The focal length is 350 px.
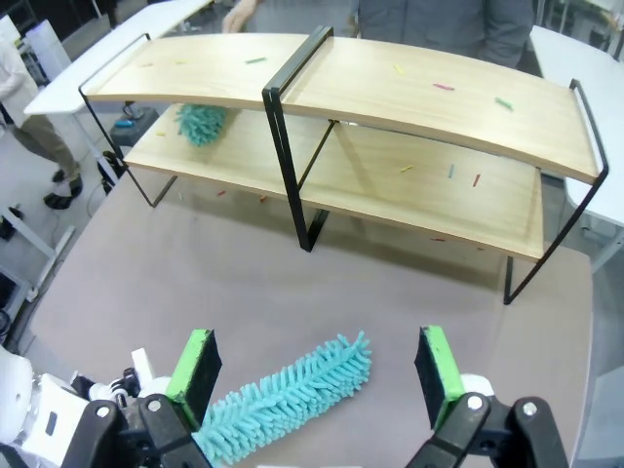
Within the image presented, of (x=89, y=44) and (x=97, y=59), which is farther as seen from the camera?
(x=89, y=44)

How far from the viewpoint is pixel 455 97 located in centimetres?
37.8

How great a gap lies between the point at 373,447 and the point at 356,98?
0.500 meters

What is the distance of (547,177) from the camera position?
1538mm

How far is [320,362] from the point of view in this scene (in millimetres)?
488

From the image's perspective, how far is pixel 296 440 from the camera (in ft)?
1.638

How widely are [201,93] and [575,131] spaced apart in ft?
1.625

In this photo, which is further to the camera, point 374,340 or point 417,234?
point 417,234

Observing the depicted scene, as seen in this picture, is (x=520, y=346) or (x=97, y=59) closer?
(x=520, y=346)

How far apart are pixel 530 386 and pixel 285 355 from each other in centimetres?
43.5

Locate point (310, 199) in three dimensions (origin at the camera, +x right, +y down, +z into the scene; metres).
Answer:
(-0.003, -0.063, 0.546)

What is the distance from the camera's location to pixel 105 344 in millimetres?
617

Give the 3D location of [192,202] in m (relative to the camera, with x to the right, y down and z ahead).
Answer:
(-0.280, -0.087, 0.786)

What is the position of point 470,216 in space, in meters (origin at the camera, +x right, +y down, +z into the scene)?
(0.239, -0.034, 0.497)

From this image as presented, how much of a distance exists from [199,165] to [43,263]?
197.8 cm

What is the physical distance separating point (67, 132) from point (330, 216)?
3.075 m

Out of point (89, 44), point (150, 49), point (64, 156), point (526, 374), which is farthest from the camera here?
point (89, 44)

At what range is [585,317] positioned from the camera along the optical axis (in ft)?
1.729

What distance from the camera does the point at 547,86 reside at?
388 mm

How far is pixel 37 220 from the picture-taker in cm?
200.9

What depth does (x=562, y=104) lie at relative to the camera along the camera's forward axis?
36.4cm

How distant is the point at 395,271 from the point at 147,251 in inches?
20.87

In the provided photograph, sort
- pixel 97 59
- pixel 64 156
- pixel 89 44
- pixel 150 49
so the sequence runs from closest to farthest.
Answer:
pixel 150 49, pixel 97 59, pixel 64 156, pixel 89 44
